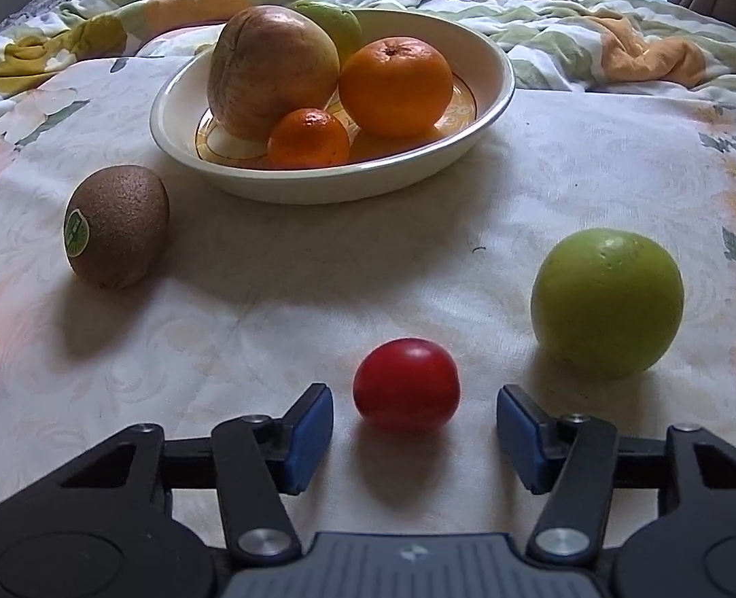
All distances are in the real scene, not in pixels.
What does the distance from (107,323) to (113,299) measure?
0.013 meters

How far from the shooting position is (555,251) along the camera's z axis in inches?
6.26

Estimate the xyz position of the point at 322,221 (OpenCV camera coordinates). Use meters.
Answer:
(-0.020, -0.034, 0.224)

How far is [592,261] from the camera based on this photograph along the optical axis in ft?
0.474

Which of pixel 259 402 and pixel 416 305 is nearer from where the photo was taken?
pixel 259 402

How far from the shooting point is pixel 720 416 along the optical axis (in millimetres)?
147

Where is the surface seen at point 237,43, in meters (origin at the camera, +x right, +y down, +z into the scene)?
(-0.062, -0.115, 0.205)

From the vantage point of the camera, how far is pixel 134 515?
61mm

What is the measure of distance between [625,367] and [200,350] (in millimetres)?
151

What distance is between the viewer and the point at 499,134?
0.258m

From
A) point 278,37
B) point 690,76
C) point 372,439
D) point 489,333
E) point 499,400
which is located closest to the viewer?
point 499,400

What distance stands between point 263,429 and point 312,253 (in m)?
0.122

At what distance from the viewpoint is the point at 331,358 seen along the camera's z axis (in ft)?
0.591

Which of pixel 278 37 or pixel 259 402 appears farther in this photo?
pixel 278 37

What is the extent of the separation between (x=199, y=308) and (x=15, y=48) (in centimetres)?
102.9

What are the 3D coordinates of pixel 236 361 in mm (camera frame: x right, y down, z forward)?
(-48, 23, 182)

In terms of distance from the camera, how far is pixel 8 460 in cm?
15.8

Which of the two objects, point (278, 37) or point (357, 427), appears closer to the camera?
point (357, 427)

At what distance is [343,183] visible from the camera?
0.201 meters

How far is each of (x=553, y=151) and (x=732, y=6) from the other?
3.980ft

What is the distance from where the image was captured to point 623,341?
14.0cm

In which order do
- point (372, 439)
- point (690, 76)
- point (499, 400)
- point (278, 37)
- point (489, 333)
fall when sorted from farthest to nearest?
point (690, 76), point (278, 37), point (489, 333), point (372, 439), point (499, 400)

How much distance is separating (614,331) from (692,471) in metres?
0.078
